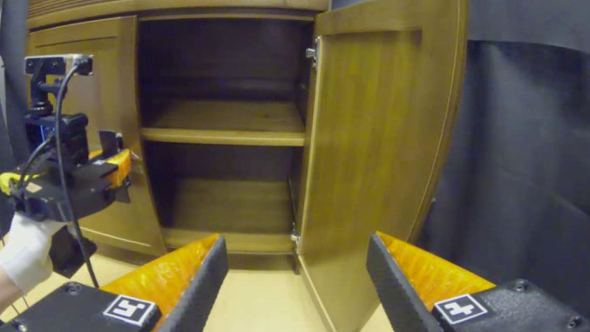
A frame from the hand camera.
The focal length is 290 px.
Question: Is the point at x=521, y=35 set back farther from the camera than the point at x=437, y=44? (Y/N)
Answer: Y

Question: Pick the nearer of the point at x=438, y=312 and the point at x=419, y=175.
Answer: The point at x=438, y=312

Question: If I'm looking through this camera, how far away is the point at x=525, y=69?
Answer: 0.534 m

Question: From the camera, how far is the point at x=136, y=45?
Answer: 0.339 m

